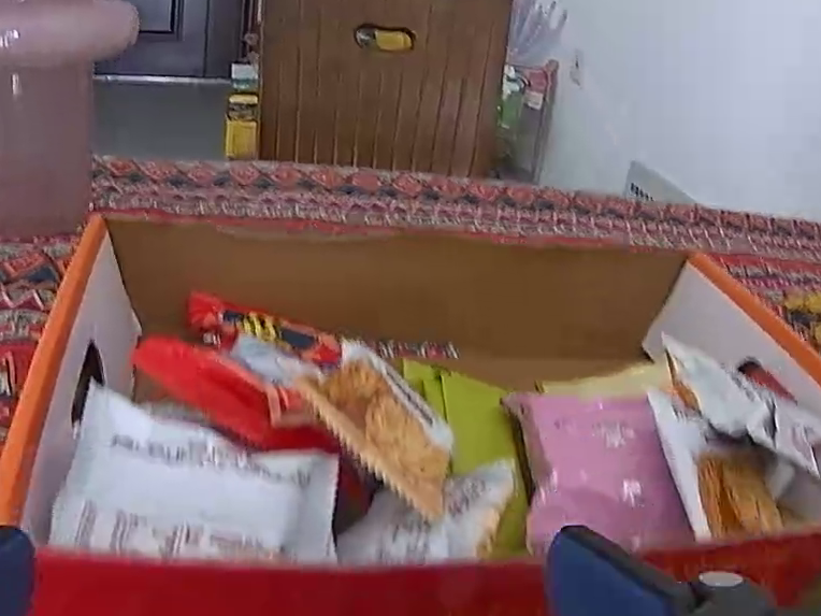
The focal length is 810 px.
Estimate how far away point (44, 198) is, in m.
0.52
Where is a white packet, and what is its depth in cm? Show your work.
Pixel: (150, 489)
Edges: (72, 463), (332, 543)
Span in the image = sqrt((332 - 72)^2 + (543 - 463)^2) = 272 px
Actual span ≈ 7.7 cm
Distance = focal length * actual span / span in the image = 810 * 7.7 / 272 = 22.9 cm
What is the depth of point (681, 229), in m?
0.67
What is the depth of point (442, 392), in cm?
35.5
